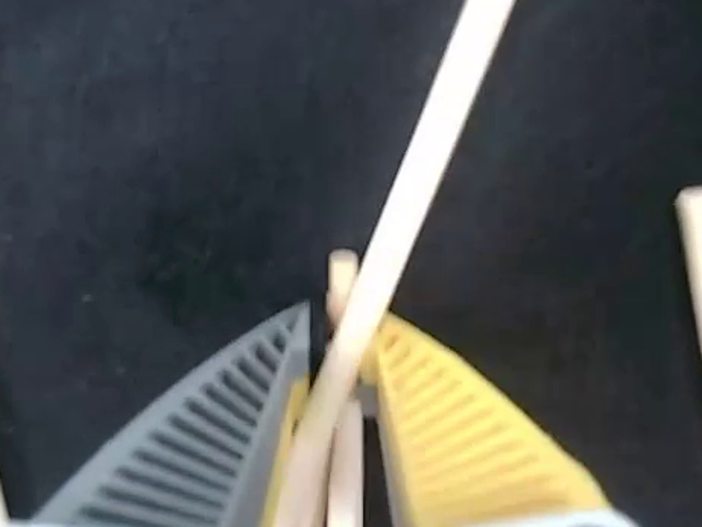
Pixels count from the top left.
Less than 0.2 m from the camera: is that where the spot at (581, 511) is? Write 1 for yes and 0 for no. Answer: 1
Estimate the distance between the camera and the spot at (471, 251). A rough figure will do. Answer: 0.13 m
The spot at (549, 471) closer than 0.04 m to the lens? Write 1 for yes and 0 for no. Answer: 0
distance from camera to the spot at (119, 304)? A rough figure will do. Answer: 0.13 m
